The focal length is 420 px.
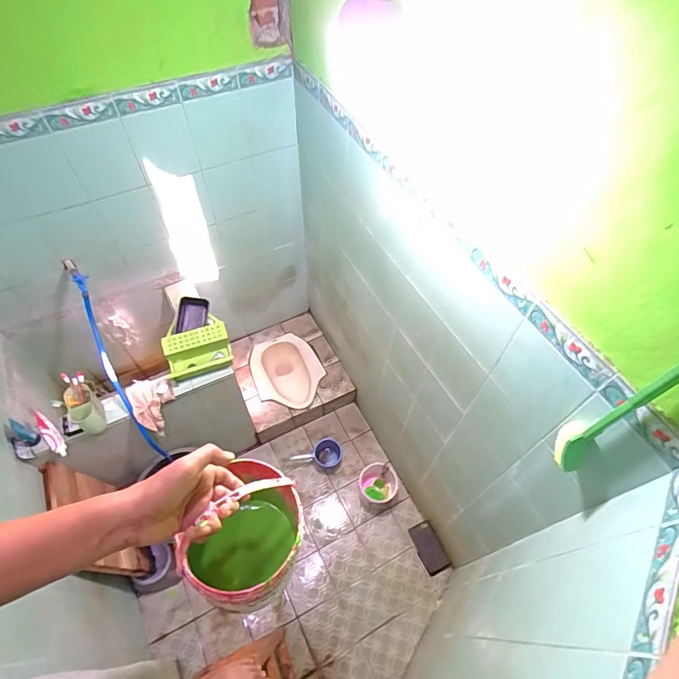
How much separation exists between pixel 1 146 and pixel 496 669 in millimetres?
2144

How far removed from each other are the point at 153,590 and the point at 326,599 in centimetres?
81.6

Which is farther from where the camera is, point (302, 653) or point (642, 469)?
point (302, 653)

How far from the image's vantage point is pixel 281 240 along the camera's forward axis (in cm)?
220.6

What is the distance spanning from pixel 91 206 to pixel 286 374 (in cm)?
134.0

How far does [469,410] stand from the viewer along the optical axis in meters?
1.352

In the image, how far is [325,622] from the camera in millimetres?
1935

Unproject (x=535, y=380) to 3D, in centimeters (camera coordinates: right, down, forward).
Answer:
(47.1, 9.9, 101.0)

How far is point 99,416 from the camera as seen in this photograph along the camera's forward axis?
160.4cm

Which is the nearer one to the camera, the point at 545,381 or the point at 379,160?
the point at 545,381

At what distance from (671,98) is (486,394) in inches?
31.98

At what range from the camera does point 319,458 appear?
231.7cm

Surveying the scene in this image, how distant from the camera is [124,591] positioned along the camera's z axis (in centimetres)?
192.6

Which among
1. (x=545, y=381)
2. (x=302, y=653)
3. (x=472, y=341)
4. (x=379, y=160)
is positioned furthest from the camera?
(x=302, y=653)

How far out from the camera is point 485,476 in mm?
1411

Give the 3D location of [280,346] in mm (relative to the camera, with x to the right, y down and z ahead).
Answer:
(-372, 46, 2648)

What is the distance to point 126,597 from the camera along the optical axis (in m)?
1.908

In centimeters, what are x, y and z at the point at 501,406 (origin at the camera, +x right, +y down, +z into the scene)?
(45.0, 18.6, 116.5)

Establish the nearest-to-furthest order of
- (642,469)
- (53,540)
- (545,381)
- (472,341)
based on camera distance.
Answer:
1. (53,540)
2. (642,469)
3. (545,381)
4. (472,341)

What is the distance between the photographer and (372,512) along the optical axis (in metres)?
2.209

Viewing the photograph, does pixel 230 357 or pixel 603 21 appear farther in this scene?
pixel 230 357

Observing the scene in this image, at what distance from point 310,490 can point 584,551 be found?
159.0 cm

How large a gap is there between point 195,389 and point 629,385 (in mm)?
1492
